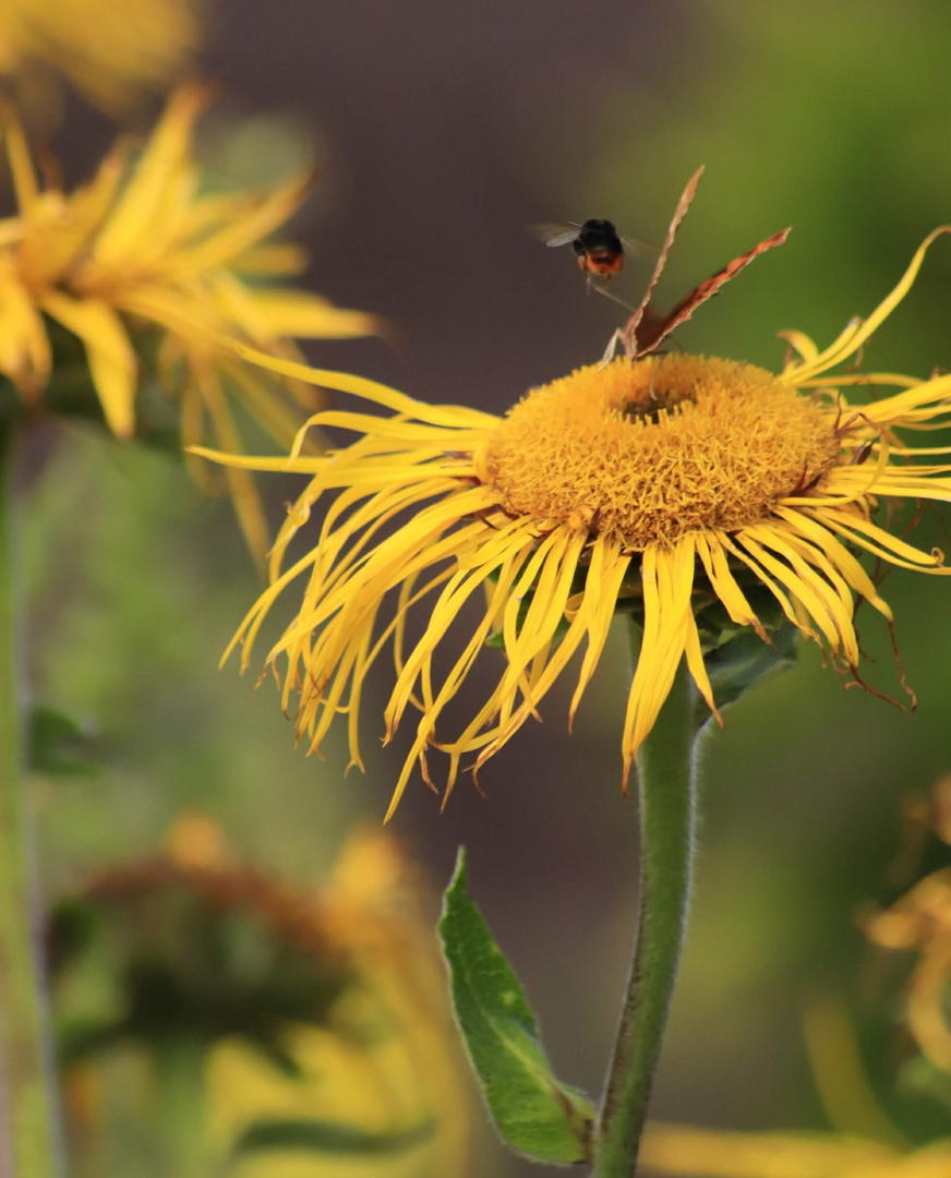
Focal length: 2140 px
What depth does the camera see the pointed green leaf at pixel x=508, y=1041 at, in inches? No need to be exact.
10 inches
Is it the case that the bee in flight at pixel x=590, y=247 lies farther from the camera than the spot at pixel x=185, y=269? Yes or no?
no
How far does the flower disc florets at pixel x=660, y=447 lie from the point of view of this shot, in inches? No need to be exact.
9 inches
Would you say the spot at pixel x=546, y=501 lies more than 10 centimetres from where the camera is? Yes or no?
yes
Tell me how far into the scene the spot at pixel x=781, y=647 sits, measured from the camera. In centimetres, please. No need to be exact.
24 centimetres
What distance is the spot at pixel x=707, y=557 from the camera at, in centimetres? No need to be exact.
23 centimetres
